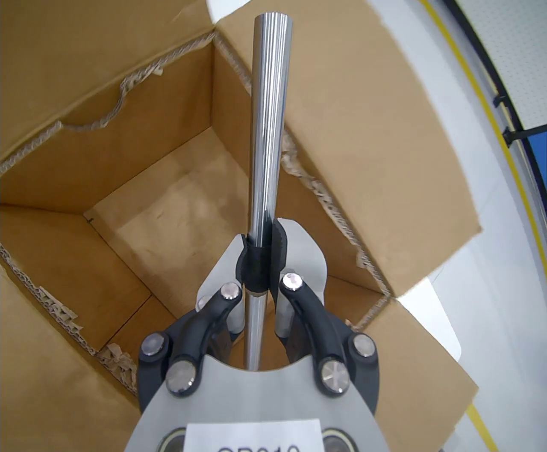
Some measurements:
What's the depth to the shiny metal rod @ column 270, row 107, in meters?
Around 0.091 meters
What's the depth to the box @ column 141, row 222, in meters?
Around 0.285 meters
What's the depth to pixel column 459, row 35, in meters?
Around 1.298 meters
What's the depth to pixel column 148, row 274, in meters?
Around 0.286 meters
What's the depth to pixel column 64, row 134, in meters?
Around 0.148 meters
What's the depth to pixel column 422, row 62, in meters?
Around 1.242 meters
